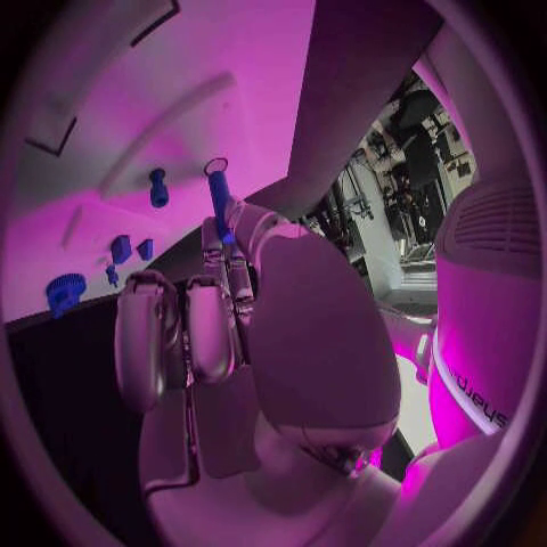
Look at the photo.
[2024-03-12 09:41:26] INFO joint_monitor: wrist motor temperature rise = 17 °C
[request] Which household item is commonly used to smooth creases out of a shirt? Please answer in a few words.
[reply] A clothes iron
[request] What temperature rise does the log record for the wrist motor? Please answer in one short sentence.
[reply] The log records a temperature rise of 17 °C.
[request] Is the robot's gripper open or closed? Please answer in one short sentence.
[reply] The gripper is closed around a blue peg.
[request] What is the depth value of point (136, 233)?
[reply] The depth is 4.9 in.
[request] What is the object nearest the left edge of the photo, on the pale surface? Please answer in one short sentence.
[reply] It is a blue gear.
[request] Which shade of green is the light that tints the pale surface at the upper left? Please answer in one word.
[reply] Magenta
